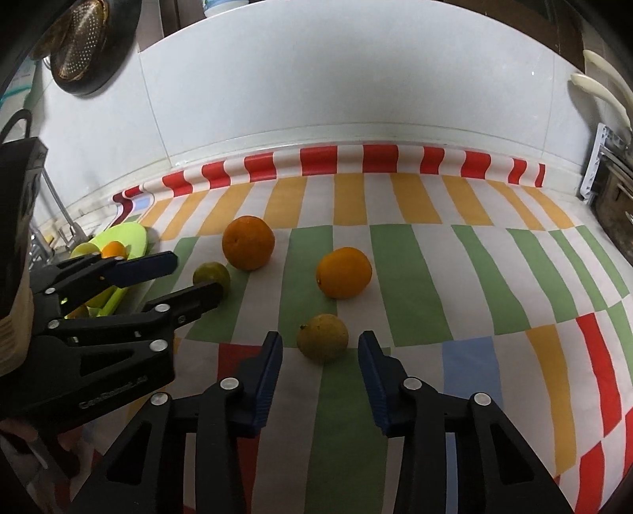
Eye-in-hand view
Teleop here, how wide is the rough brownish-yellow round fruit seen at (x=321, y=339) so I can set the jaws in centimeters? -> approx. 2.7 centimetres
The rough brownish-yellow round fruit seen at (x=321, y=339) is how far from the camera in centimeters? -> approx. 12.1 centimetres
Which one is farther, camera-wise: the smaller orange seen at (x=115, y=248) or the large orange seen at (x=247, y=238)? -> the smaller orange
